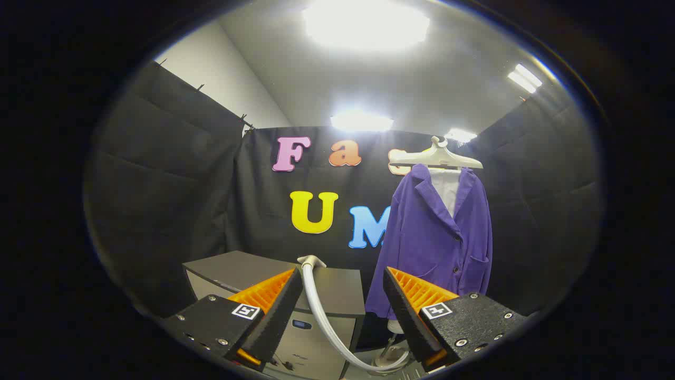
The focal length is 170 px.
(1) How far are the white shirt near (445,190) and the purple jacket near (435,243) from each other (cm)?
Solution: 20.0 cm.
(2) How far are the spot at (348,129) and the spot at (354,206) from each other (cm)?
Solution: 66.3 cm.
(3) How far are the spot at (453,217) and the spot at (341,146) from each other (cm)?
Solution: 93.4 cm.
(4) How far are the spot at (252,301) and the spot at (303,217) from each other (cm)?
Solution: 97.7 cm.
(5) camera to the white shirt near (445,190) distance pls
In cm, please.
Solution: 48.9 cm.
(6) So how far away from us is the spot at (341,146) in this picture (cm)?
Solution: 117.2 cm.
